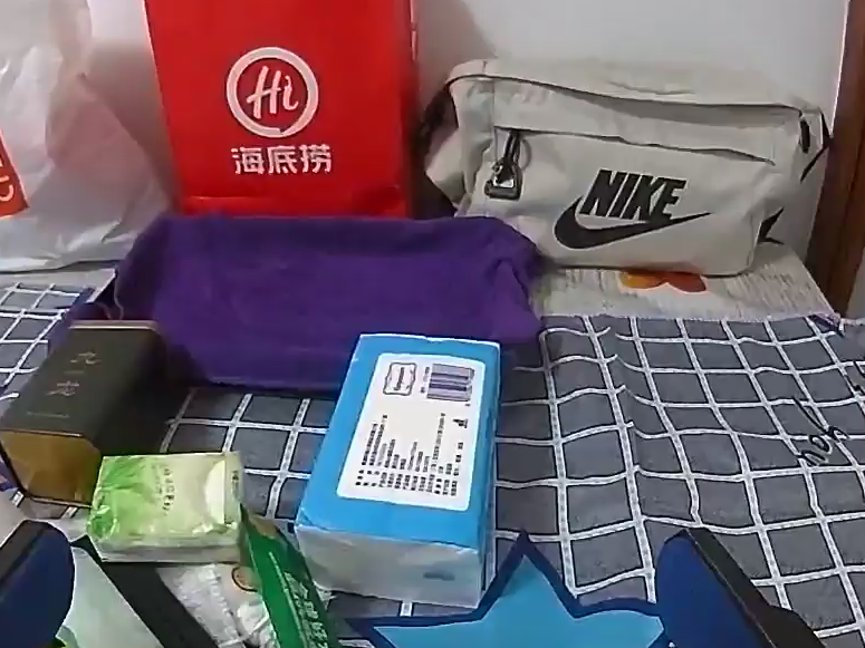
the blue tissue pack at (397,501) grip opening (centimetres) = 9.0
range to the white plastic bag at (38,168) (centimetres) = 56.3
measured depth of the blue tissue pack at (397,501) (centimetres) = 32.1
